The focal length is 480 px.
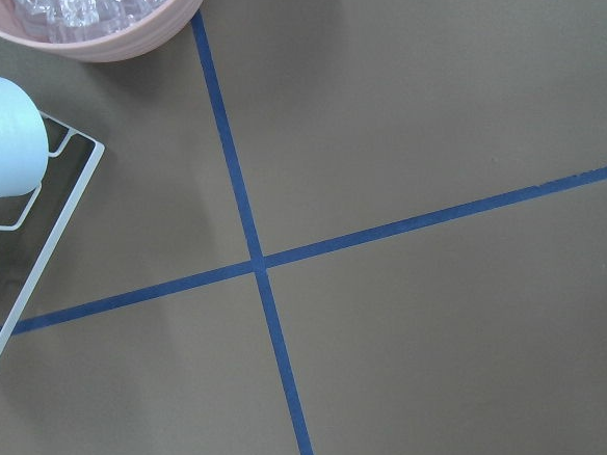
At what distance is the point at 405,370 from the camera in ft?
1.254

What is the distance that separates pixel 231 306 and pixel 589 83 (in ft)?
1.123

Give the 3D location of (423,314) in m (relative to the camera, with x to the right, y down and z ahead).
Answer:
(0.096, 0.069, 0.384)

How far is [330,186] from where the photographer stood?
0.392 m

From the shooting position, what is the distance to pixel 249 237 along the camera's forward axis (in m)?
0.392

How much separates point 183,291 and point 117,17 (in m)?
0.209

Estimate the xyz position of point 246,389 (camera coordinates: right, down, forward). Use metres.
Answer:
(-0.045, 0.130, 0.385)

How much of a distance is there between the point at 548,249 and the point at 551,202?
3.9 centimetres

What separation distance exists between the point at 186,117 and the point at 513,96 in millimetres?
267

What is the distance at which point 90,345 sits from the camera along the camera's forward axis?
39.1 cm

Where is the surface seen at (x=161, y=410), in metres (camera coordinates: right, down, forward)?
(-0.114, 0.147, 0.386)

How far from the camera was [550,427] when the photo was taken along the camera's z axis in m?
0.376

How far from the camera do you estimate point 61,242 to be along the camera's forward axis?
0.397 m

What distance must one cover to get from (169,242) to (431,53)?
0.863ft

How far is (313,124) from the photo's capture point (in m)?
0.396

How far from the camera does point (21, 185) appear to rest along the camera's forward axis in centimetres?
31.0

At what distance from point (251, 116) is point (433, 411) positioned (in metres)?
0.279

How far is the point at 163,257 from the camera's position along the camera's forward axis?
1.290 feet
